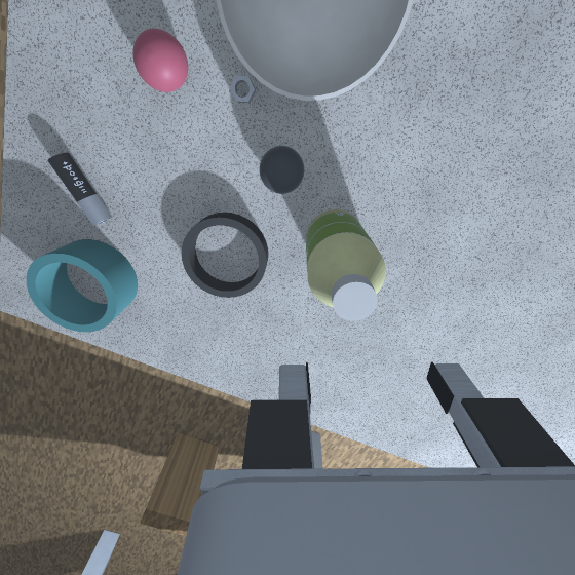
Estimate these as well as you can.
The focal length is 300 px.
The distance between the lens and the spot at pixel (292, 165) is 27 centimetres.
The distance between the lens and the nut at (235, 85) is 27 centimetres.
The distance between the lens and the bottle at (343, 265) is 22 centimetres.
The distance between the lens and the spot at pixel (544, 176) is 30 centimetres.
The distance between the lens and the ball at (281, 169) is 27 centimetres.
